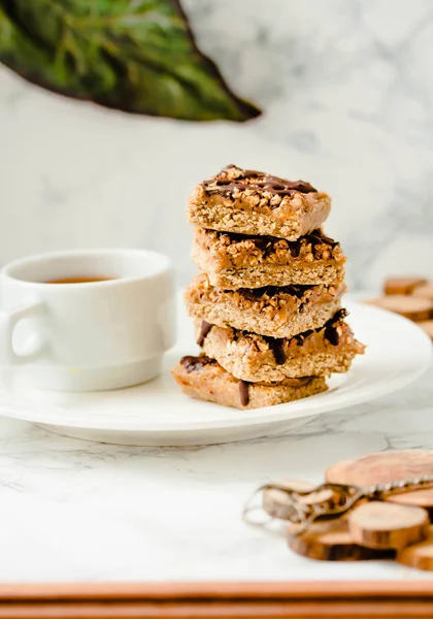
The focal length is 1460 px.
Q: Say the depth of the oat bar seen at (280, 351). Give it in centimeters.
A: 66.9
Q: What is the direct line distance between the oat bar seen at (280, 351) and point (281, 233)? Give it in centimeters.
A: 5.4
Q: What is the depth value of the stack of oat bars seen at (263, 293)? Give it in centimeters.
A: 66.8
